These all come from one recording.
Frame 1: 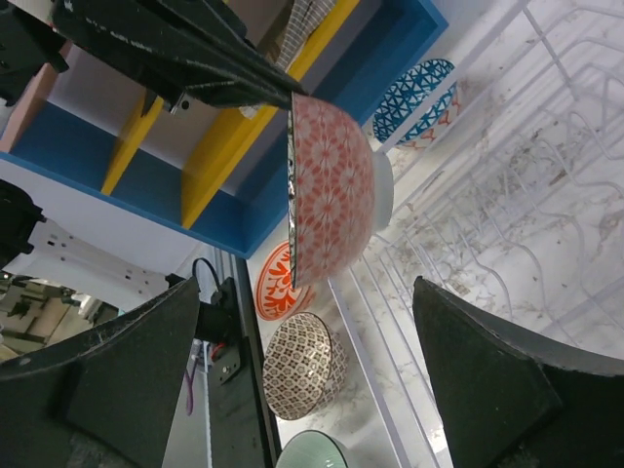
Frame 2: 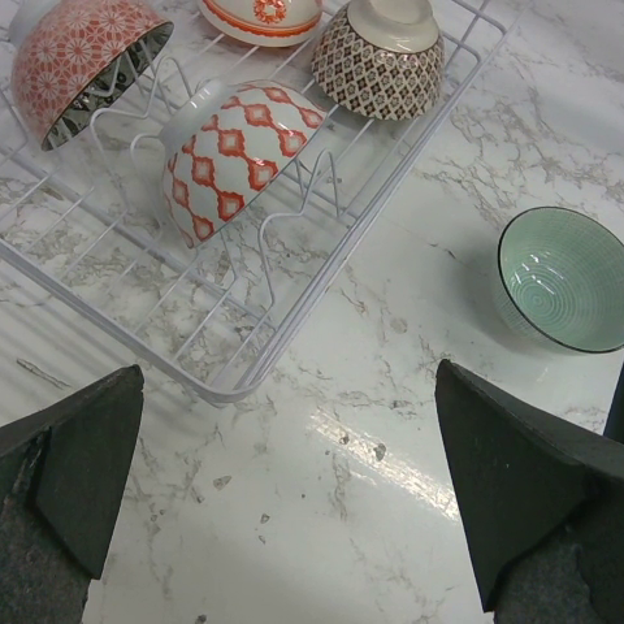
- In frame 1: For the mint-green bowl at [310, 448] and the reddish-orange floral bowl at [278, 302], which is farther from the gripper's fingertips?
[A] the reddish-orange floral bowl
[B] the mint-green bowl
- A
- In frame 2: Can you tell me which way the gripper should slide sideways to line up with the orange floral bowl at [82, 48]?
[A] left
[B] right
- A
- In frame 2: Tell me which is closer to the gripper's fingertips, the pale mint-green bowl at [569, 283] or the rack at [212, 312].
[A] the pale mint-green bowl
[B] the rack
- B
